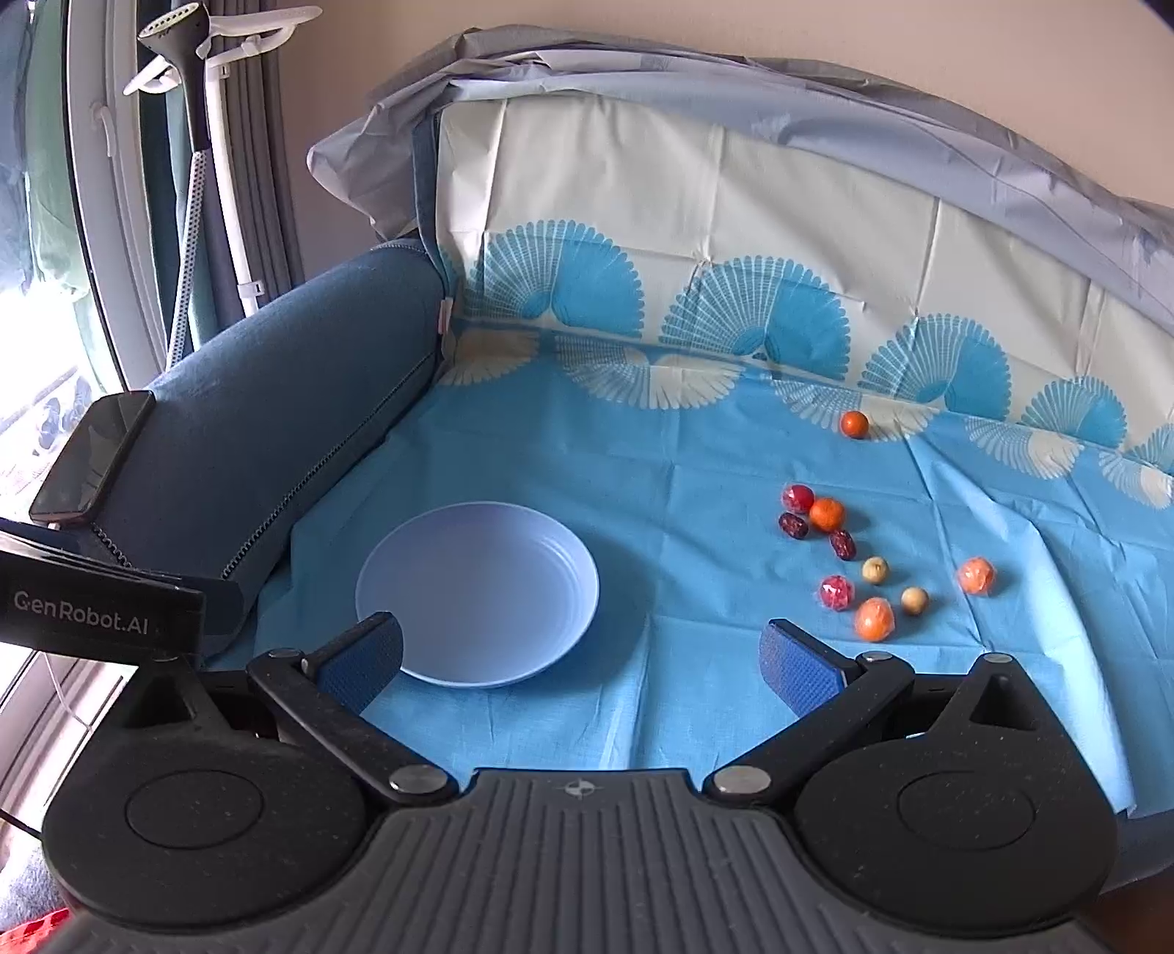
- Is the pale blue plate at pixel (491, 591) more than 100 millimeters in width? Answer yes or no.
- yes
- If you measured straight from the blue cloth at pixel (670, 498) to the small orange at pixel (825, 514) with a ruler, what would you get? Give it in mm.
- 159 millimeters
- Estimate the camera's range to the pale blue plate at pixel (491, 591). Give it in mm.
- 444 millimeters
